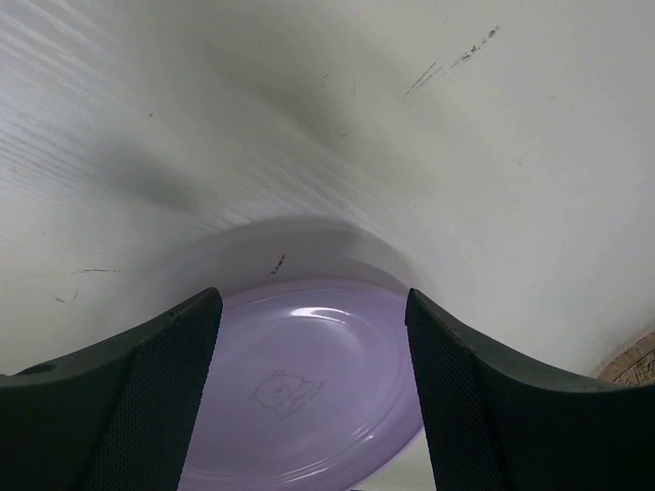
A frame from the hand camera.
Question: Please tell me the depth of pixel column 619, row 193 as seen from the camera.
A. 42.4 centimeters
B. 24.6 centimeters
Answer: B.

Question: In terms of distance from the camera, does the purple plate at column 307, row 389 exceed pixel column 200, row 166?
A. No
B. Yes
Answer: B.

Question: Pixel column 341, row 127 or pixel column 85, row 174, farther from camera?
A. pixel column 341, row 127
B. pixel column 85, row 174
Answer: A.

Question: Checking: how far is pixel column 202, row 160 from my camera right now?
A. 29.7 centimeters
B. 15.4 centimeters
Answer: B.

Question: Is the camera more than 8.2 centimeters away from pixel column 212, row 149?
A. Yes
B. No
Answer: A.

Question: So is pixel column 348, row 205 further from the camera than 10 centimeters, would you say?
A. Yes
B. No
Answer: A.

Question: how far away is the purple plate at column 307, row 389 from pixel column 619, row 193
A. 12.3 centimeters
B. 3.6 centimeters
C. 22.6 centimeters
D. 6.7 centimeters
Answer: C.

